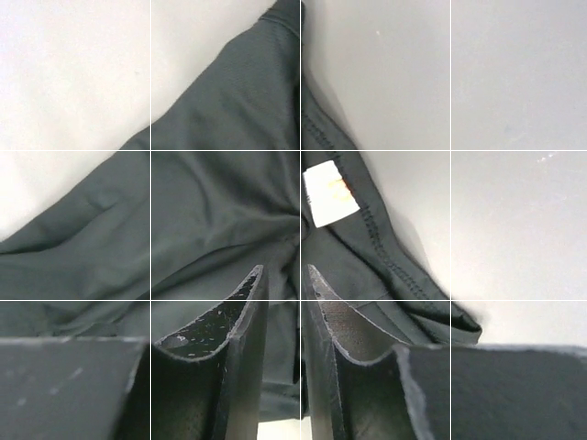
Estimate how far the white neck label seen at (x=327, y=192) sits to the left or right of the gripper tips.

Something like 0.9 in right.

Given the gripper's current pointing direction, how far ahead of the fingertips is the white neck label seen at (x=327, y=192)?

Still 2.1 in.

